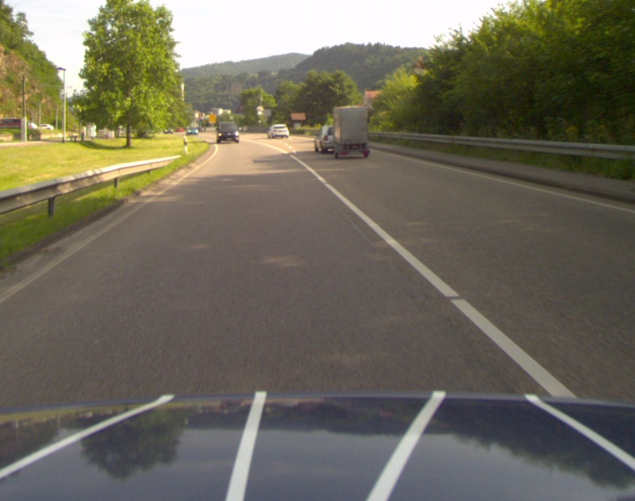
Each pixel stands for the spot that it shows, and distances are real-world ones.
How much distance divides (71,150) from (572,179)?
23915mm

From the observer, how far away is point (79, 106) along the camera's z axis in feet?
110

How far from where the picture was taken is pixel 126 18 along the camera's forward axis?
37.5 metres

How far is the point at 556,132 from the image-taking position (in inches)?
730

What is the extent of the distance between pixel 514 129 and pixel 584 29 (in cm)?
473

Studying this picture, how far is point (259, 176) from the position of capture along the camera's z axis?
16.9m

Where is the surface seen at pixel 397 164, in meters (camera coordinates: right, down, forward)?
(2.93, -3.25, 20.02)

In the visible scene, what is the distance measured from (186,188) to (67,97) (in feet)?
67.1

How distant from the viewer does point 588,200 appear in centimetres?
1066

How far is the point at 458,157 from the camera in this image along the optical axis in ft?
70.1

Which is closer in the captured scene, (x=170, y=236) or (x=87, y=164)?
(x=170, y=236)

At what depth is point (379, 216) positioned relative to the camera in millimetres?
9682

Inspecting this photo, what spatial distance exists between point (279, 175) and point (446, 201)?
763 cm

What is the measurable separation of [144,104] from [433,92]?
1920 centimetres

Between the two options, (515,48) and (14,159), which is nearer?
(14,159)

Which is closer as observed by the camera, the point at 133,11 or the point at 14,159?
the point at 14,159

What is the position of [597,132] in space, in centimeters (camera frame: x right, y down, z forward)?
(748, -326, 1475)

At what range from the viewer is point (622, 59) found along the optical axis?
1357cm

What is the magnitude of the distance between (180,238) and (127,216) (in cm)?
255

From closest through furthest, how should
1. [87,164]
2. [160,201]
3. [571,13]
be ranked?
[160,201] < [571,13] < [87,164]

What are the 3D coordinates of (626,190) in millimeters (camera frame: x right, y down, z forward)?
(6064, -1271, 11185)

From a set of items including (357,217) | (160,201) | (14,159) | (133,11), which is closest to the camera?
(357,217)

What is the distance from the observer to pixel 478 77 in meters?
22.0
